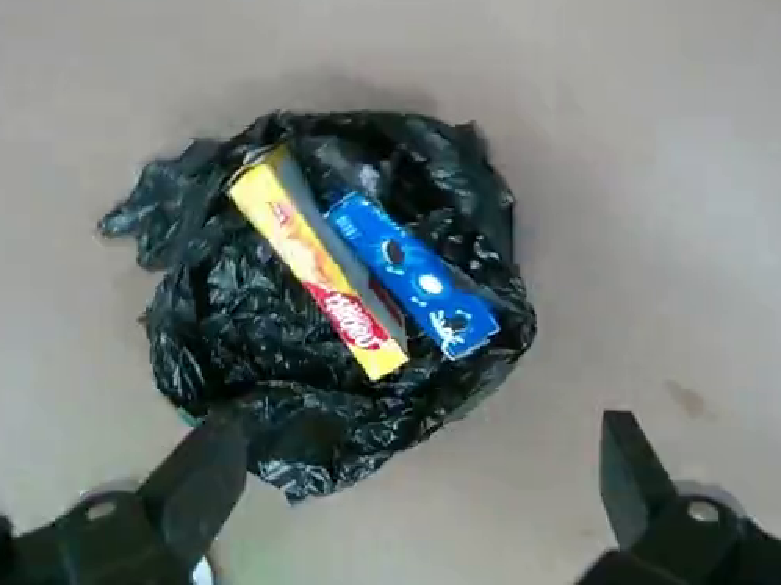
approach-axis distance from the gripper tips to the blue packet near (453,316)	36.4 cm
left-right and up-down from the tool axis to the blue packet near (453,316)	0.2 cm left and 7.7 cm down
